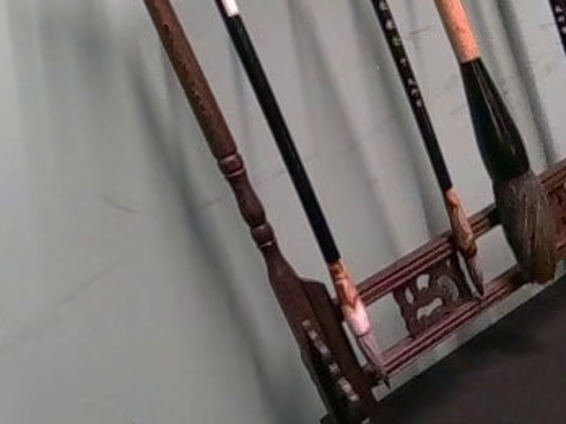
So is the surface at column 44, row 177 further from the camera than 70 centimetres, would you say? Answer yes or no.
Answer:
no
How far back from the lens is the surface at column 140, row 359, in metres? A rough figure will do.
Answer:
about 0.40 metres
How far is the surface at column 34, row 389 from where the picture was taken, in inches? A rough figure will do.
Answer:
about 15 inches
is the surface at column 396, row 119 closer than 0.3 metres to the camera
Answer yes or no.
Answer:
no
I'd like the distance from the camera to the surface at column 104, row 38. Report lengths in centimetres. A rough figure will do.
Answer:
about 39 centimetres
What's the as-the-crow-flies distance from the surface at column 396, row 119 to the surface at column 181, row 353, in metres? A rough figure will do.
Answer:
about 0.21 metres
